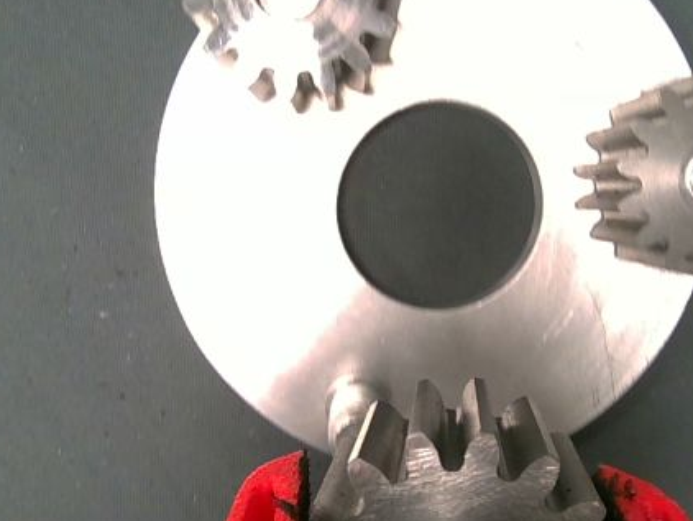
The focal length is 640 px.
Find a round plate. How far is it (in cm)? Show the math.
Pixel: (524, 28)
Edges: (156, 190), (586, 183)
Apparent size = sqrt((586 - 156)^2 + (190 - 183)^2) = 430 px
Physical size ≈ 10.7 cm
Distance = focal length * physical size / apparent size = 640 * 10.7 / 430 = 15.9 cm
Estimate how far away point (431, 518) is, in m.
0.078
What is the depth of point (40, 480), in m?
0.176
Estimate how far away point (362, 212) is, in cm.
16.4
